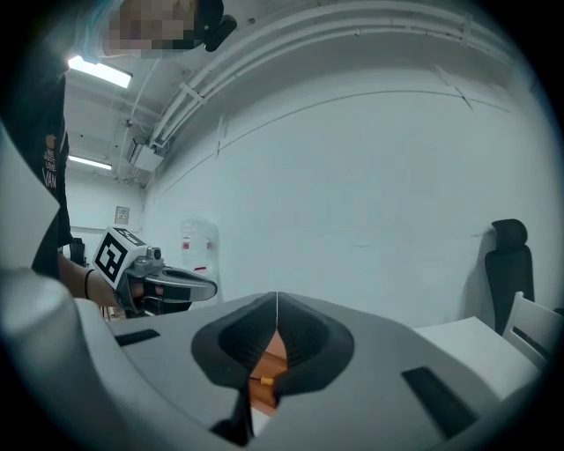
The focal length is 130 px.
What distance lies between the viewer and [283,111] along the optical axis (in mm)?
956

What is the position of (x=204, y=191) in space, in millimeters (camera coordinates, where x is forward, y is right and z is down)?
(1309, -822, -368)

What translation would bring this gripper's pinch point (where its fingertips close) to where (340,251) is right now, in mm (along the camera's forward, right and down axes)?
(576, 334, 90)

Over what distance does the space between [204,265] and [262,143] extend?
1160mm

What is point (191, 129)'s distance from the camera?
1890 millimetres

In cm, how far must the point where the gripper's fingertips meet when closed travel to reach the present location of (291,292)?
77.1

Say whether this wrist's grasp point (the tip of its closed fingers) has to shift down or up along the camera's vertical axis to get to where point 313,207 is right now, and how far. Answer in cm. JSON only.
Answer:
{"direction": "up", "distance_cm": 16.0}

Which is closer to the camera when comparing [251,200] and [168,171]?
[251,200]

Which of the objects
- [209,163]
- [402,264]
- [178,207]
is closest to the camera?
[402,264]

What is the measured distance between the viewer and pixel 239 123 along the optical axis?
4.064ft

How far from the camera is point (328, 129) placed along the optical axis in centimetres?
76.6

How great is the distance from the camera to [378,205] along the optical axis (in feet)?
2.007

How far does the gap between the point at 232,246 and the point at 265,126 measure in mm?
1083

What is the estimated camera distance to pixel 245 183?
1.038 m

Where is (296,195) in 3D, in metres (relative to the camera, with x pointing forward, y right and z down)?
(0.829, 0.101, -0.187)

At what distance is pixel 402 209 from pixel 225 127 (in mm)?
1927

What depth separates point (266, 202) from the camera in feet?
3.041

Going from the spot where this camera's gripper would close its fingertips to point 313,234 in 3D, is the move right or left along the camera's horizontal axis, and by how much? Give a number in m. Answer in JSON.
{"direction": "right", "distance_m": 0.197}

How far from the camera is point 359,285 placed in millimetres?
614

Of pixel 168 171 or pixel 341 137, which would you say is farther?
pixel 168 171

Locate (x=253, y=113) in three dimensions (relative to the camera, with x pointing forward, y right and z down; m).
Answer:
(1.152, -0.289, -1.195)

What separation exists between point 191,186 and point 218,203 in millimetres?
707

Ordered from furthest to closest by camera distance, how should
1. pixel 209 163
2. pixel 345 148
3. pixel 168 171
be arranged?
pixel 168 171, pixel 209 163, pixel 345 148

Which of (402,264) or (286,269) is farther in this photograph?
(286,269)

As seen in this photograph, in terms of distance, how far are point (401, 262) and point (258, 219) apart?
910 millimetres

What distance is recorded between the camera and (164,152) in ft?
6.585

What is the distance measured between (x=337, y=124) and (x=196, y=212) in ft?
5.090
